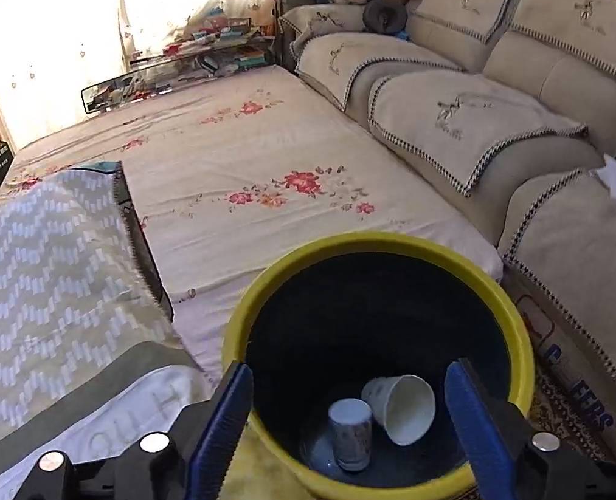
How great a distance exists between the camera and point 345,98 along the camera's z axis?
4.793 feet

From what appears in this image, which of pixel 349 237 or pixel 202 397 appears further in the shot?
pixel 349 237

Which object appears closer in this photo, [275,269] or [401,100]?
[275,269]

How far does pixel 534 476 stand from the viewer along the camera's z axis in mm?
56

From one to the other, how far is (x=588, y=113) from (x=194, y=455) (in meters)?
1.43

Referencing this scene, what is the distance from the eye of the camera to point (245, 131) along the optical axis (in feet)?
5.04

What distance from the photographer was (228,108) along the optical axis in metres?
1.74

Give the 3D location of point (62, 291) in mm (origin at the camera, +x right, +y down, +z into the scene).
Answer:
(-194, 29, 247)

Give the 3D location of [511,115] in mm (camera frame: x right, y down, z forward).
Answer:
(592, -415, 944)

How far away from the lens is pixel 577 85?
0.98 m

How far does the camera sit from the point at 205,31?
2.15 meters

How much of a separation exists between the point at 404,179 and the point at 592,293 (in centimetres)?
73.0

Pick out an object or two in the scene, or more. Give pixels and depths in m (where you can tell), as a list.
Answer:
- white paper cup (401, 409)
- small lidded cup (349, 434): 0.332 m
- yellow-rimmed bin (525, 351): 0.242 m

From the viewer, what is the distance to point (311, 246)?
0.33 m

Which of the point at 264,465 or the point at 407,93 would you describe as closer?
the point at 264,465

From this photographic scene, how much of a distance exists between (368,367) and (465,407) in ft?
1.13

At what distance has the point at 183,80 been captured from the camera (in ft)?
6.83

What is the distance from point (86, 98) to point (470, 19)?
87.99 inches
